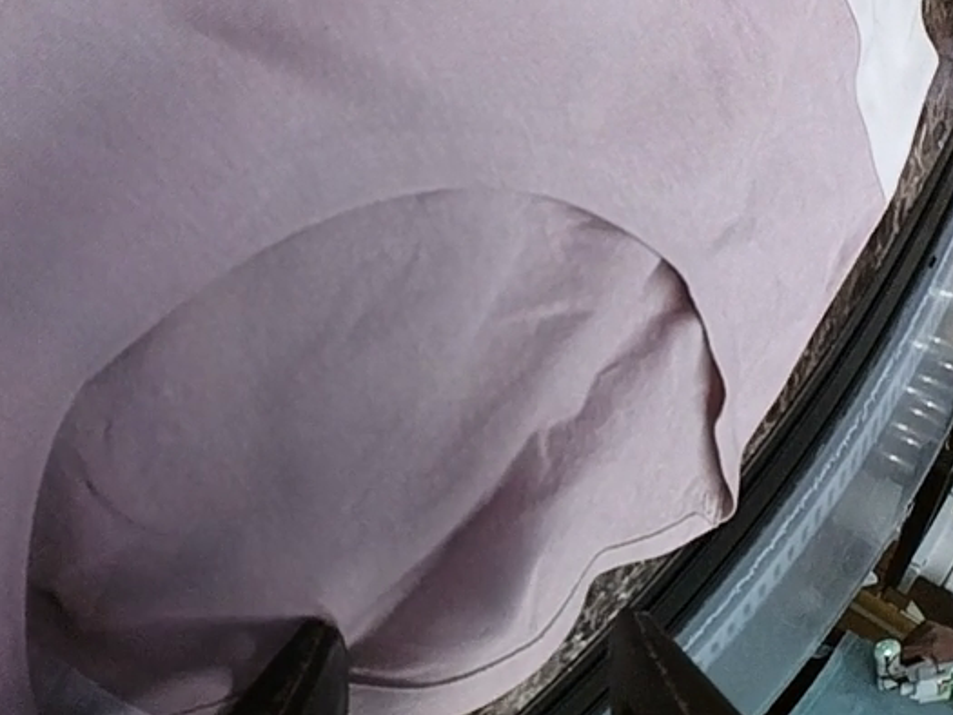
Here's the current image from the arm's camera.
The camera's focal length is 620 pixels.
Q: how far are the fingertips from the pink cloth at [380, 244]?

Approx. 6.7 centimeters.

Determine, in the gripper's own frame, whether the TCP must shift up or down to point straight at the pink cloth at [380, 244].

Up.

